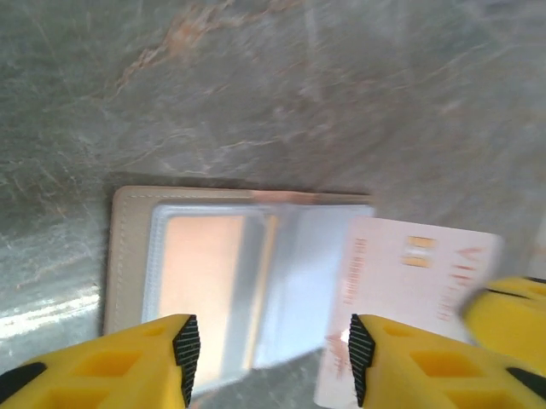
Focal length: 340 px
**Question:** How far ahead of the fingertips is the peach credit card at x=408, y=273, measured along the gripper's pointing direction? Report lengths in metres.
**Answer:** 0.037 metres in the pointing direction.

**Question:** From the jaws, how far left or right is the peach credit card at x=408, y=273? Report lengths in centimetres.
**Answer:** Maybe 5.2 centimetres to the right.

